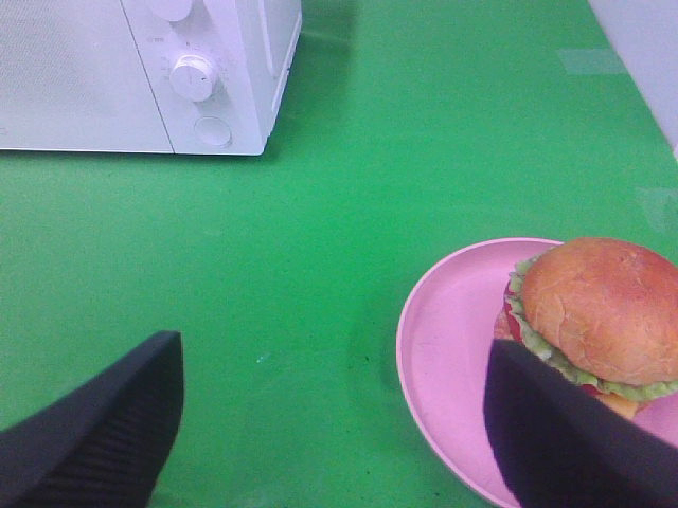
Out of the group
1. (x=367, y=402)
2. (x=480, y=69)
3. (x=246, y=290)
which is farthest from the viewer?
(x=480, y=69)

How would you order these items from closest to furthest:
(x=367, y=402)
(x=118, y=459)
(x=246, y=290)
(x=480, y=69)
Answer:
1. (x=118, y=459)
2. (x=367, y=402)
3. (x=246, y=290)
4. (x=480, y=69)

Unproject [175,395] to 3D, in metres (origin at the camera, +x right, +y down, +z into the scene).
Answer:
(-0.034, 0.034, 0.111)

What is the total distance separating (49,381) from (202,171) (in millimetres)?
237

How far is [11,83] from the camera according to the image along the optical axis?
48.1 centimetres

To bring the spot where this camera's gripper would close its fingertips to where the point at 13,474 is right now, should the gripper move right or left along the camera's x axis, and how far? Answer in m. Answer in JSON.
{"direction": "left", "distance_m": 0.039}

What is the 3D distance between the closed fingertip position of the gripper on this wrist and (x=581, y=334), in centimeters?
22.8

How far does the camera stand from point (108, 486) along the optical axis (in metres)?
0.080

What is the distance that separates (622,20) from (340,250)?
0.462m

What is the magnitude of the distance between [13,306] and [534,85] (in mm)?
573

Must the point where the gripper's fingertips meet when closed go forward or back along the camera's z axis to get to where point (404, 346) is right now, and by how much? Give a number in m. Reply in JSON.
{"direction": "forward", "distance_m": 0.251}

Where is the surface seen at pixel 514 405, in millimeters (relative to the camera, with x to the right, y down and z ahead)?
(34, 33, 104)

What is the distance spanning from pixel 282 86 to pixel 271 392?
343 millimetres

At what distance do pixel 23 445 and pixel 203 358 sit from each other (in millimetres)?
350

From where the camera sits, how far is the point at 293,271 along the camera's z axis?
45.6cm

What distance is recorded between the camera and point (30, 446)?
0.070 m

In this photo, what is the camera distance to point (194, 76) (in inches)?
17.54

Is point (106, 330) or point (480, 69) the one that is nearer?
point (106, 330)

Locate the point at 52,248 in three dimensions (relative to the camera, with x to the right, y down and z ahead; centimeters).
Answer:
(-26.1, 1.3, 48.6)

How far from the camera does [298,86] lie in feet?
2.077

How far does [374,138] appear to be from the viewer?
1.856 ft

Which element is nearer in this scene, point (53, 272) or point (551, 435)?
point (551, 435)

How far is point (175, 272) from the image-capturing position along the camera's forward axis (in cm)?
46.2

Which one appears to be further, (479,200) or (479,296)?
(479,200)

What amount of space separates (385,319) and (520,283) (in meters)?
0.114

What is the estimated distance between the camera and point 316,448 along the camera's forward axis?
1.180ft

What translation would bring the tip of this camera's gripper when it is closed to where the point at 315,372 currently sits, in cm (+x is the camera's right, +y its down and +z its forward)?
(-1.9, 7.2, 27.5)
